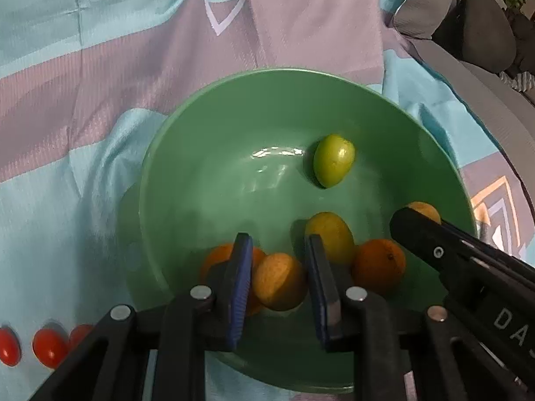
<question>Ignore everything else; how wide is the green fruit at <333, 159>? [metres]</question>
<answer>About 0.033 metres.</answer>
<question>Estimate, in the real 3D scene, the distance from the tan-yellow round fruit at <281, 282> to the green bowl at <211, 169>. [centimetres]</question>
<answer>Close to 11.8 centimetres.</answer>
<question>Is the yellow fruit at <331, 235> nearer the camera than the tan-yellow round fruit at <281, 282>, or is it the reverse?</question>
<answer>The tan-yellow round fruit is closer to the camera.</answer>
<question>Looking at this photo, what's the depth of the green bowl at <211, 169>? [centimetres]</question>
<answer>About 19.4 centimetres.</answer>
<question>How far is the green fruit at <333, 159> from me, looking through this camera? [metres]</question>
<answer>The camera is 0.217 metres from the green fruit at <333, 159>.</answer>
